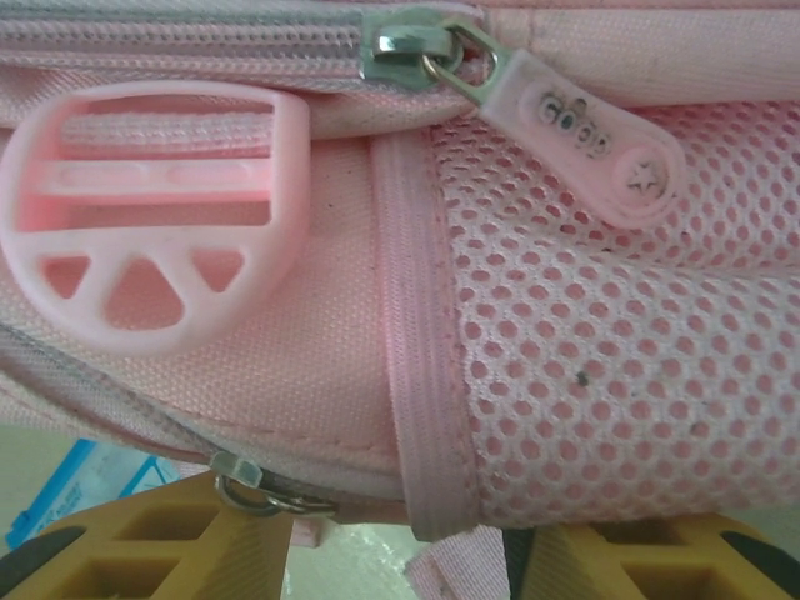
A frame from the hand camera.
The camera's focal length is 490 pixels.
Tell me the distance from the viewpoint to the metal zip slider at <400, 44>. 6.7 centimeters
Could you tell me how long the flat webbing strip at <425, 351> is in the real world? 5.8 centimeters
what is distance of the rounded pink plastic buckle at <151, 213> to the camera 6.4 centimeters
